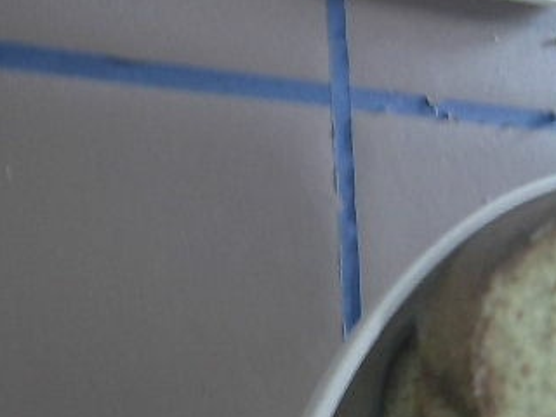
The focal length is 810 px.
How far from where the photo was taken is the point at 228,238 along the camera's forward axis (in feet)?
1.01

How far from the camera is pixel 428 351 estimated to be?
0.551ft

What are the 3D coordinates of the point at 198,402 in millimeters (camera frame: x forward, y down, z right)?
(293, 71, -29)

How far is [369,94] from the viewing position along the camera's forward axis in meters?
0.35

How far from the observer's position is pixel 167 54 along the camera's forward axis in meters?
0.30

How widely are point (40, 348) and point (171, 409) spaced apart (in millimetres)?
53

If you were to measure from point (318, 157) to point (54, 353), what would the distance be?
0.13 metres

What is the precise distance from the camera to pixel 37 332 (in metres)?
0.27

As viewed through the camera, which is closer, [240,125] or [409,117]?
[240,125]

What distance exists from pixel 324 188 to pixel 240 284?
0.06 metres

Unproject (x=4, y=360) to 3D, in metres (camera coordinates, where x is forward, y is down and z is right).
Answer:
(0.258, 0.050, -0.090)

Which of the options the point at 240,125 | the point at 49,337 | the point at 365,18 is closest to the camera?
the point at 49,337

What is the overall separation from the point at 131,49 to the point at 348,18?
0.10 m

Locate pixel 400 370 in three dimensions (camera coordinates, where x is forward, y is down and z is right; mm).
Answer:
(175, 35, 26)

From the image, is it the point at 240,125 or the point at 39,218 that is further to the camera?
the point at 240,125

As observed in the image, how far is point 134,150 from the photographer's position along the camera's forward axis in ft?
0.95

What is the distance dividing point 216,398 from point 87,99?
11.9cm

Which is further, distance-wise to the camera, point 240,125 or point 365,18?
point 365,18

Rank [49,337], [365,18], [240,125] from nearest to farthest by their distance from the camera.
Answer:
1. [49,337]
2. [240,125]
3. [365,18]

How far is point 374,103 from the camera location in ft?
1.16

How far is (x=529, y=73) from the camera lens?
403 millimetres

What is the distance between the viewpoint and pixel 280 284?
31.8 cm

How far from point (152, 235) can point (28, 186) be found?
0.05 meters
